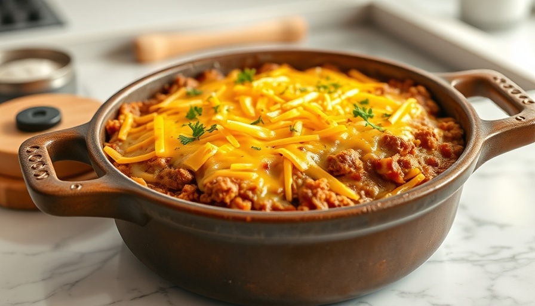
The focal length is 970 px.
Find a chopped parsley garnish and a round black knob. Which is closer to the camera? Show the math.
Chopped parsley garnish: at (196, 132), depth ≈ 61.5 cm
Round black knob: at (38, 118), depth ≈ 70.4 cm
Depths: 61.5 < 70.4
Answer: chopped parsley garnish
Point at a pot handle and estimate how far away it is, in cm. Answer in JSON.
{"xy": [72, 192], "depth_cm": 54.7}
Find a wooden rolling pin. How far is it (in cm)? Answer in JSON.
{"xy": [218, 39], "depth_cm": 105.6}
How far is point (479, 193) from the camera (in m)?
0.71
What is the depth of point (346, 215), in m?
0.52
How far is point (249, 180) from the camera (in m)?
0.57
